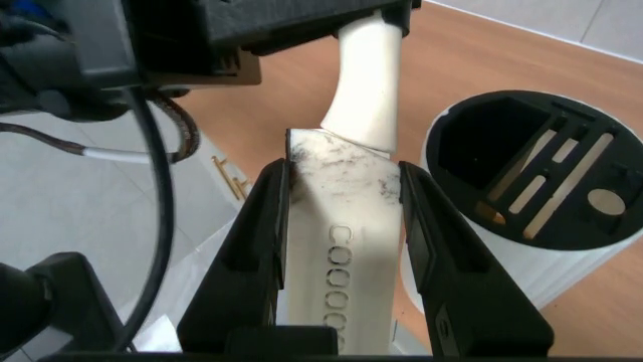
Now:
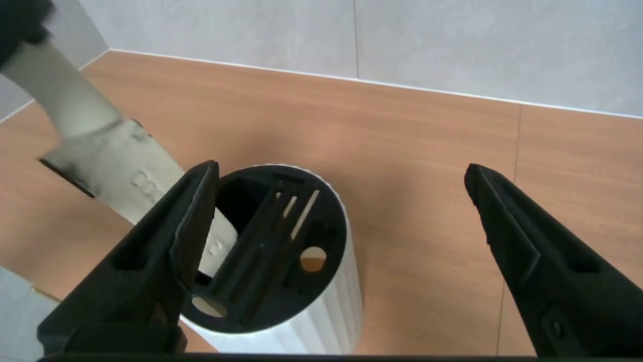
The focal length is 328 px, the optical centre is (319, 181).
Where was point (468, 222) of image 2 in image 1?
out of view
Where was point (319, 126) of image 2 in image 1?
[515, 85]
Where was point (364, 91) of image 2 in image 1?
[583, 57]
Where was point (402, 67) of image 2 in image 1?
out of view
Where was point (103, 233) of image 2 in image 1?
[281, 132]
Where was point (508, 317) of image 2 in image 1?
out of view
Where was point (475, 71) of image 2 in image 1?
out of view
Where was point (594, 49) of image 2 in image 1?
out of view
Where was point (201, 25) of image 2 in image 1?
out of view
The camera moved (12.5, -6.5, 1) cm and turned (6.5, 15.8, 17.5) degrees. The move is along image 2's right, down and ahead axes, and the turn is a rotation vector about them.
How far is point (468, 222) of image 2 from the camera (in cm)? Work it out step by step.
Same point in image 1: out of view, so can't triangulate
Depth: about 47.8 cm
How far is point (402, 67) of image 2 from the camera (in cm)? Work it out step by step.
Same point in image 1: out of view, so can't triangulate
Depth: about 64.7 cm
